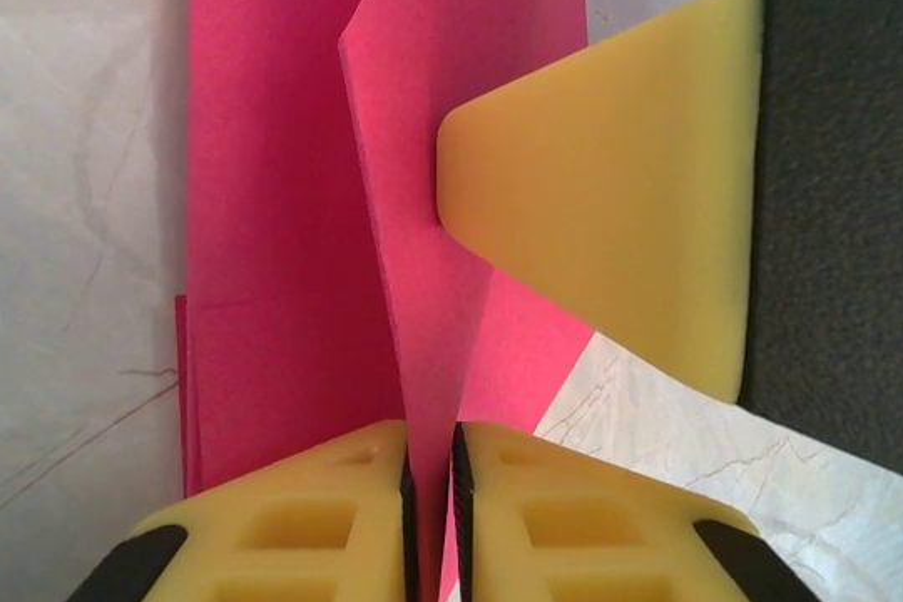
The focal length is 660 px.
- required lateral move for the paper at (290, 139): Left.
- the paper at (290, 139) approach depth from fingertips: 1.7 cm.
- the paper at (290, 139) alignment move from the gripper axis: 2.0 cm left, then 4.1 cm up.
